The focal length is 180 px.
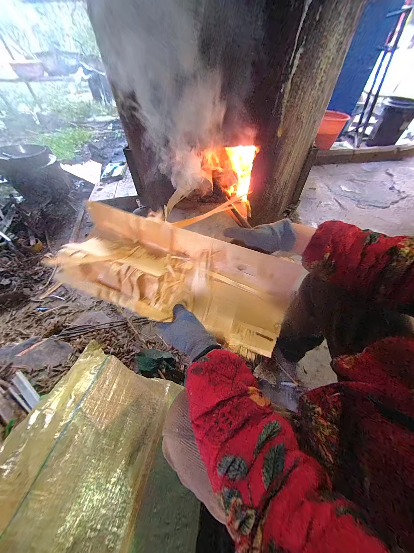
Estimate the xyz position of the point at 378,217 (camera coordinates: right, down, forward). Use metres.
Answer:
(1.292, -0.446, 1.356)

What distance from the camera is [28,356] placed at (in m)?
0.692

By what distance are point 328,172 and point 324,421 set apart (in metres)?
2.294

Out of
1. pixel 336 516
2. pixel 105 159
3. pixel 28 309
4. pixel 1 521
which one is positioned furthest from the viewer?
pixel 105 159

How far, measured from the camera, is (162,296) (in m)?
0.453

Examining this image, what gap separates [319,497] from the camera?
170 mm

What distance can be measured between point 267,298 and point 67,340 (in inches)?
33.81

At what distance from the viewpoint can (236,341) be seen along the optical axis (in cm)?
42.7

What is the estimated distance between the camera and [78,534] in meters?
0.311

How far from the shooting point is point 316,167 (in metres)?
1.942

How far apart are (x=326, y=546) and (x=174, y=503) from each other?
0.442 m

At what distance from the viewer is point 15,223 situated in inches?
47.59

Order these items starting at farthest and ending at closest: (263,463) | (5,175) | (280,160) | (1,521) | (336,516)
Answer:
(5,175), (280,160), (1,521), (263,463), (336,516)

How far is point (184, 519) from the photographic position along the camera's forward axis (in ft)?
1.343

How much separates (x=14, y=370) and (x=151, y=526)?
0.656m

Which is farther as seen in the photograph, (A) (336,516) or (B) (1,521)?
(B) (1,521)

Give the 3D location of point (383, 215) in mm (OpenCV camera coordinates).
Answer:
(1343, -461, 1364)

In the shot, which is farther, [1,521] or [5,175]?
[5,175]

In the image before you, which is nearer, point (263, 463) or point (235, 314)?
point (263, 463)

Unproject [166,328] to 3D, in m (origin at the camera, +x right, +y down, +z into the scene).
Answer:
(-0.089, 0.113, 0.393)

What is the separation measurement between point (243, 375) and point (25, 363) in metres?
0.844

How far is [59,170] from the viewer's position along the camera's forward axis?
1.310 meters

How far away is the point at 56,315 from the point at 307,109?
143.0cm
